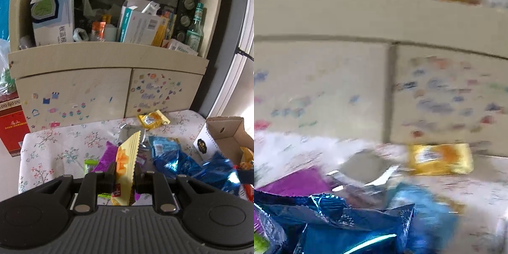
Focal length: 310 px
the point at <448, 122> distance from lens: 42.0 cm
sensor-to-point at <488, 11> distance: 33.9 cm
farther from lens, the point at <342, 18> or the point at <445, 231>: the point at <342, 18>
